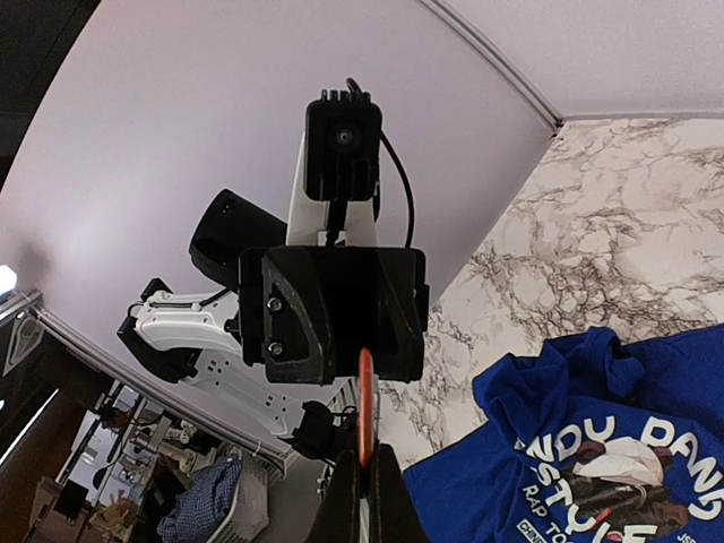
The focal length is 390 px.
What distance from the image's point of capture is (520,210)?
0.67 meters

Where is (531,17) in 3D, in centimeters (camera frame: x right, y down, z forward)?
(30.2, -42.5, 51.9)

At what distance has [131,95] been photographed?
0.62 metres

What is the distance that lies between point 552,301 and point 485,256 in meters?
0.22

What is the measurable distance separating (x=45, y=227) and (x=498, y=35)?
101.1 cm

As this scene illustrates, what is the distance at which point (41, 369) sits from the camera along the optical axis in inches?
30.36

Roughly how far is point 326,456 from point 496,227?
518 millimetres

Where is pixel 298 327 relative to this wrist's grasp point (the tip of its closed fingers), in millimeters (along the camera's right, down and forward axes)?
(-26, -25, 84)

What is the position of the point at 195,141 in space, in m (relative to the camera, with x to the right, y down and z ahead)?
(-0.297, -0.240, 0.670)

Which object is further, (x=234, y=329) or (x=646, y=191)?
(x=646, y=191)

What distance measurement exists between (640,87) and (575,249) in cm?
30.0

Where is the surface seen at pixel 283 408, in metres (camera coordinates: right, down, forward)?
(-0.106, 0.213, 0.563)

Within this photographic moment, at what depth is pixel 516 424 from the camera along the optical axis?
0.910 feet

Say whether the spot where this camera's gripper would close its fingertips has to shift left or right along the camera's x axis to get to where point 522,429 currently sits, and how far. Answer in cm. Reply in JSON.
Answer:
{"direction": "right", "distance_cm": 13.6}

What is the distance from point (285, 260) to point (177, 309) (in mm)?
285

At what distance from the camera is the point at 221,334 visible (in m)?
0.36

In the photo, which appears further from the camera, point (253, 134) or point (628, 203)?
point (253, 134)

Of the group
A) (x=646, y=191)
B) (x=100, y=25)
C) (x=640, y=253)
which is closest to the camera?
(x=640, y=253)

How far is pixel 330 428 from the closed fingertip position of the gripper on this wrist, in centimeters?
56.1

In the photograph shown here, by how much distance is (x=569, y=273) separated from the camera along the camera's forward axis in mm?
481

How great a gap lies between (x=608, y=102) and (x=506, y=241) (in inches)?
13.14

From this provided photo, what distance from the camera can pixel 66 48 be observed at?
220.9 centimetres

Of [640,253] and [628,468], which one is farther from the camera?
[640,253]

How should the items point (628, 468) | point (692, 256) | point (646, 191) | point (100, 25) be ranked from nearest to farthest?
1. point (628, 468)
2. point (692, 256)
3. point (646, 191)
4. point (100, 25)

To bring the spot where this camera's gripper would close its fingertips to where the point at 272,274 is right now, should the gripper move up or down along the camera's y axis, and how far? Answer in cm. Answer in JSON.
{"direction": "up", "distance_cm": 4.9}

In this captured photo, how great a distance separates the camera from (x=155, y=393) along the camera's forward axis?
0.79 m

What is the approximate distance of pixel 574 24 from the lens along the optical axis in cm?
45.7
